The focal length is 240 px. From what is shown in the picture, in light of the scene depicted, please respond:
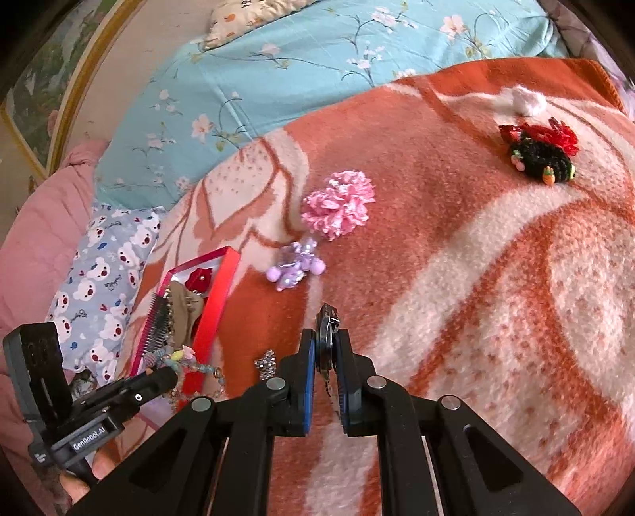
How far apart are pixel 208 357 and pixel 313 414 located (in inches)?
6.93

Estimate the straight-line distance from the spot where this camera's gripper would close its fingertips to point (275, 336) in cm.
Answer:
14.8

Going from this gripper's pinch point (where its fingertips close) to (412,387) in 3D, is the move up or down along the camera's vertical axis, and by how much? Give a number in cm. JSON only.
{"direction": "down", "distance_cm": 3.9}

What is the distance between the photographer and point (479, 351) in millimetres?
128

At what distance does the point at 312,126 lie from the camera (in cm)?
38.2

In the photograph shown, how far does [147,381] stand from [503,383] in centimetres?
24.9

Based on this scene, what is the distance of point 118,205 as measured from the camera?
573 mm

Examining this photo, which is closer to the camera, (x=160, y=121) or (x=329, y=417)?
(x=329, y=417)

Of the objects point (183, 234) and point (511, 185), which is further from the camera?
point (183, 234)

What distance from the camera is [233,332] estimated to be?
28.7 centimetres

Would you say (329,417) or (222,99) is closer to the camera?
(329,417)

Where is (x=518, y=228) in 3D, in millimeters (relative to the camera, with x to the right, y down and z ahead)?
(155, -35, 146)

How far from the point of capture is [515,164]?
16.6 centimetres

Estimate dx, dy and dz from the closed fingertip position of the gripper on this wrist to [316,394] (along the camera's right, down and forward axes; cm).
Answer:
(-0.6, 5.9, 4.6)

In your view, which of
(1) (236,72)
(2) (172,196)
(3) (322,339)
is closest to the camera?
(3) (322,339)

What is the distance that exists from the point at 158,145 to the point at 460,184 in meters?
0.642

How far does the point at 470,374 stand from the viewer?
123mm

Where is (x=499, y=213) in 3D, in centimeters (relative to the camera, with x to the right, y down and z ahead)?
(14.9, -5.0, 16.2)

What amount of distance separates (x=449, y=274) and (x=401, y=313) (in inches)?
1.92

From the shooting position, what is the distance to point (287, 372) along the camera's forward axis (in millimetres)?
94

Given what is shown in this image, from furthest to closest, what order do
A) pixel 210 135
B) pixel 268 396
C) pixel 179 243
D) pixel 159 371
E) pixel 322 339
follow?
1. pixel 179 243
2. pixel 210 135
3. pixel 159 371
4. pixel 322 339
5. pixel 268 396

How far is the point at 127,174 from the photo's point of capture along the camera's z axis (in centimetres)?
50.6

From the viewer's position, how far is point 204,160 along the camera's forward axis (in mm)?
496

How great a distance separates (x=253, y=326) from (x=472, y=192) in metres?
0.278

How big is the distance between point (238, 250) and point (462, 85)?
48.7cm

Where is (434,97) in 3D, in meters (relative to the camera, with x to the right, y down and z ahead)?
(0.185, -0.290, 0.297)

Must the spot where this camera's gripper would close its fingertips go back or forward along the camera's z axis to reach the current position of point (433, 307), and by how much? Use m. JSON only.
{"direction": "forward", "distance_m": 0.036}
